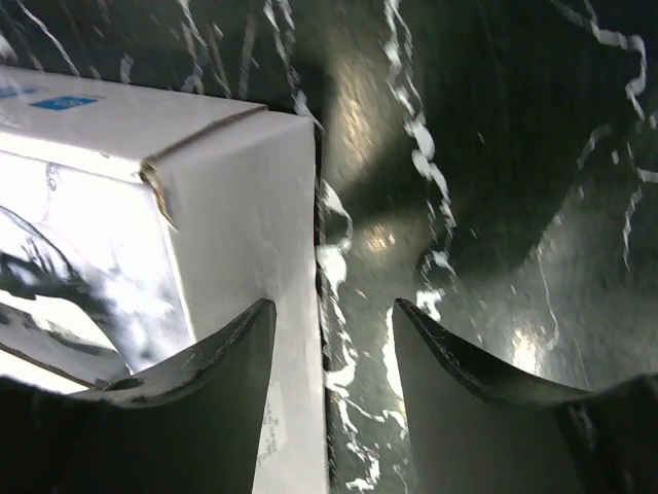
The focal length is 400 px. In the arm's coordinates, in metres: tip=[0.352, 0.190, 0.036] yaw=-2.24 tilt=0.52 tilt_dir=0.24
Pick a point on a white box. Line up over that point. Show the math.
White box: pixel (162, 203)
Spot straight below the gripper: (351, 270)
Offset right in the picture ≈ -0.025 m
Offset up in the picture ≈ 0.054 m
Picture right, in the arm's axes = (cos(yaw), sin(yaw)) = (cos(-2.24), sin(-2.24)) = (-0.620, -0.784)
Picture up, in the arm's axes = (-sin(yaw), cos(yaw)) = (0.784, -0.620)
Move = offset right × picture right + offset up × picture up = -0.025 × (-0.620, -0.784) + 0.054 × (0.784, -0.620) = (0.058, -0.014) m
Target = tip + move = (0.352, 0.190) + (0.058, -0.014) = (0.410, 0.176) m
Length of the move = √(0.058² + (-0.014)²) = 0.060 m
Lined up to begin with (within 0.02 m)? 0.060 ≥ 0.02, so no
